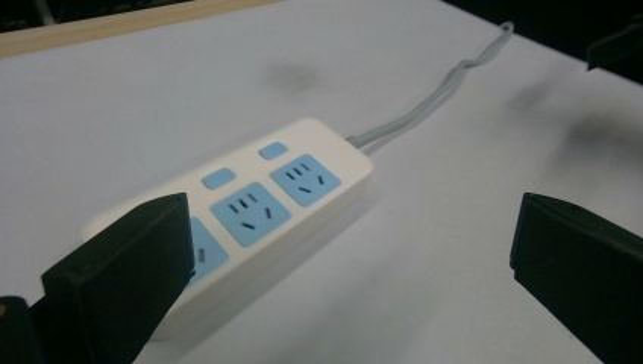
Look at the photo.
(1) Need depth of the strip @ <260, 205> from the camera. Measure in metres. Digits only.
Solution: 0.188
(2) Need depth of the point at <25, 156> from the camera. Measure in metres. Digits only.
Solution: 0.223
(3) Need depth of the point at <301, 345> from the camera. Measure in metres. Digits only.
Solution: 0.166
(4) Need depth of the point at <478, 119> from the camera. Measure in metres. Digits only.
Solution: 0.334
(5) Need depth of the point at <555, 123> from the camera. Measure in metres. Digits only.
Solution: 0.348
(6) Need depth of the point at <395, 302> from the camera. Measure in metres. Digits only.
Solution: 0.188
